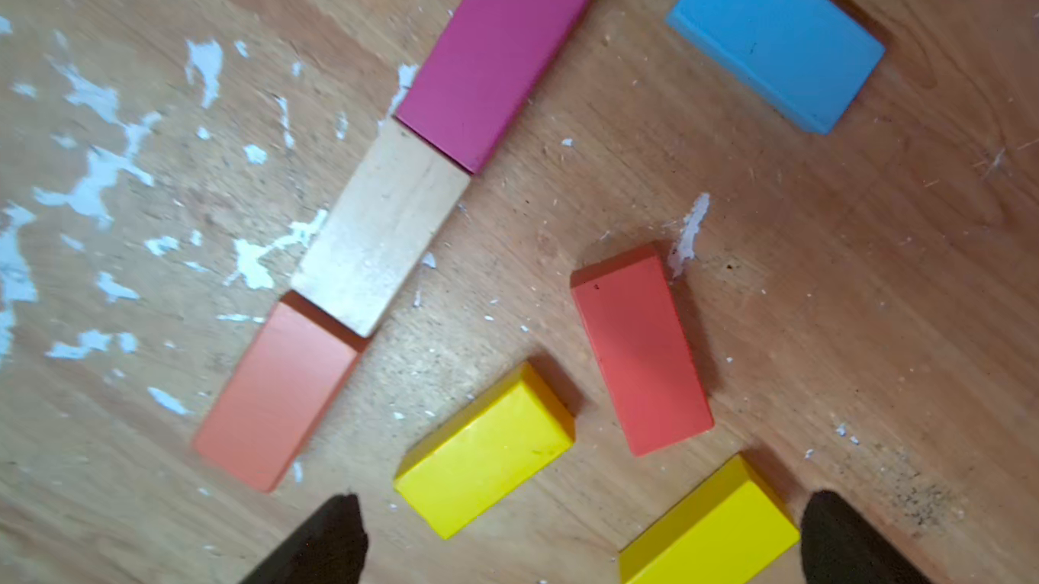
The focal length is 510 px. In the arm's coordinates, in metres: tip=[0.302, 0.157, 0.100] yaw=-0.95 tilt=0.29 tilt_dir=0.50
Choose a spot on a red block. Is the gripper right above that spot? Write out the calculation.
Red block: at (622, 293)
Spot straight below the gripper: (579, 339)
Gap right in the picture ≈ 0.013 m
Gap up in the picture ≈ 0.020 m
Picture right, in the arm's axes = (cos(yaw), sin(yaw)) = (cos(-0.95), sin(-0.95)) = (0.582, -0.813)
Picture up, in the arm's axes = (-sin(yaw), cos(yaw)) = (0.813, 0.582)
Move = gap right × picture right + gap up × picture up = 0.013 × (0.582, -0.813) + 0.020 × (0.813, 0.582) = (0.024, 0.001) m
Target = tip + move = (0.302, 0.157) + (0.024, 0.001) = (0.326, 0.158) m
Distance to move = √(0.024² + 0.001²) = 0.024 m
Lined up (within 0.02 m)? 0.024 ≥ 0.02, so no
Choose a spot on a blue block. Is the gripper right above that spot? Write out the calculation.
Blue block: at (754, 14)
Spot straight below the gripper: (579, 339)
Gap right in the picture ≈ 0.050 m
Gap up in the picture ≈ 0.099 m
Picture right, in the arm's axes = (cos(yaw), sin(yaw)) = (cos(-0.95), sin(-0.95)) = (0.582, -0.813)
Picture up, in the arm's axes = (-sin(yaw), cos(yaw)) = (0.813, 0.582)
Move = gap right × picture right + gap up × picture up = 0.050 × (0.582, -0.813) + 0.099 × (0.813, 0.582) = (0.110, 0.017) m
Target = tip + move = (0.302, 0.157) + (0.110, 0.017) = (0.412, 0.174) m
Distance to move = √(0.110² + 0.017²) = 0.111 m
Lined up (within 0.02 m)? 0.111 ≥ 0.02, so no
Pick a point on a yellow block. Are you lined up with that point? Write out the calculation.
Yellow block: at (718, 538)
Spot straight below the gripper: (579, 339)
Gap right in the picture ≈ 0.049 m
Gap up in the picture ≈ -0.065 m
Picture right, in the arm's axes = (cos(yaw), sin(yaw)) = (cos(-0.95), sin(-0.95)) = (0.582, -0.813)
Picture up, in the arm's axes = (-sin(yaw), cos(yaw)) = (0.813, 0.582)
Move = gap right × picture right + gap up × picture up = 0.049 × (0.582, -0.813) + (-0.065) × (0.813, 0.582) = (-0.024, -0.078) m
Target = tip + move = (0.302, 0.157) + (-0.024, -0.078) = (0.278, 0.079) m
Distance to move = √((-0.024)² + (-0.078)²) = 0.082 m
Lined up (within 0.02 m)? 0.082 ≥ 0.02, so no
